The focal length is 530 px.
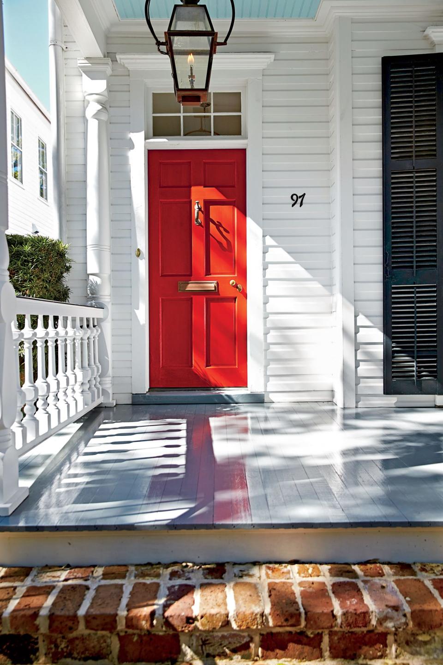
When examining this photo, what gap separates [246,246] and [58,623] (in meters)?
3.79

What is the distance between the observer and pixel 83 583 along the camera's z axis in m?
1.89

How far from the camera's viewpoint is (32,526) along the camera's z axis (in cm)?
203

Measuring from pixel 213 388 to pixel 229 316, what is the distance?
27.4 inches

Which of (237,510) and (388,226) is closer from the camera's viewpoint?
(237,510)

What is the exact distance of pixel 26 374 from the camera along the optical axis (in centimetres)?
288

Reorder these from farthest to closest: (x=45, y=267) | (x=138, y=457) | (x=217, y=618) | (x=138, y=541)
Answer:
(x=45, y=267) → (x=138, y=457) → (x=138, y=541) → (x=217, y=618)

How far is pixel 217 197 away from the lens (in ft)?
16.4

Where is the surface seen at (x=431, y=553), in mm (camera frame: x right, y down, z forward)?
(811, 854, 2051)

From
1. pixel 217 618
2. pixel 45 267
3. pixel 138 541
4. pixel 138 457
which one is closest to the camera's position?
pixel 217 618

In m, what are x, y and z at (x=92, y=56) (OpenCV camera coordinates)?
(-1.14, -2.44, 4.69)

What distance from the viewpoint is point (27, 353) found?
2.82 meters

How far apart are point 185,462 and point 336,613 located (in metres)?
1.38

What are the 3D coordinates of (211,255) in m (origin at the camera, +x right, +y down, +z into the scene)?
(-0.09, -0.73, 5.00)

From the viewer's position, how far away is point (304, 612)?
1693mm

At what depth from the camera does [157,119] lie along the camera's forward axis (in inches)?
200

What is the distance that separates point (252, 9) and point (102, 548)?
14.9 feet

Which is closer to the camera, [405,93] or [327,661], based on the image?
[327,661]

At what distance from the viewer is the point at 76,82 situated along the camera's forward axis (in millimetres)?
4934

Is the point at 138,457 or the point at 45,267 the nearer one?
the point at 138,457

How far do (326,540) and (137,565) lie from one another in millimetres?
731

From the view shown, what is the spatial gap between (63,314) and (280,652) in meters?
2.44

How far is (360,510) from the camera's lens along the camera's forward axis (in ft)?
7.07
